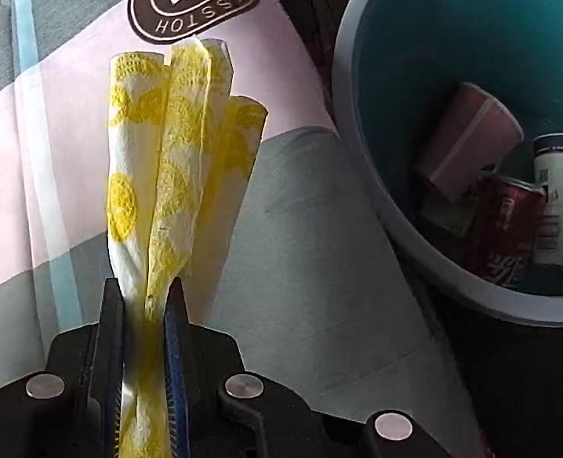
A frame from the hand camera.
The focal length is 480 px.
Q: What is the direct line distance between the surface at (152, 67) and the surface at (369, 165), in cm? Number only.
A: 13.2
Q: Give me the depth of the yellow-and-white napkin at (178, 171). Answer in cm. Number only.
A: 11.8
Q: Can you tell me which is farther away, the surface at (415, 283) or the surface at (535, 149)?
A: surface at (535, 149)
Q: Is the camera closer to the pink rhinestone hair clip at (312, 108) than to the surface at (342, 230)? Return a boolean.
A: Pink rhinestone hair clip not visible
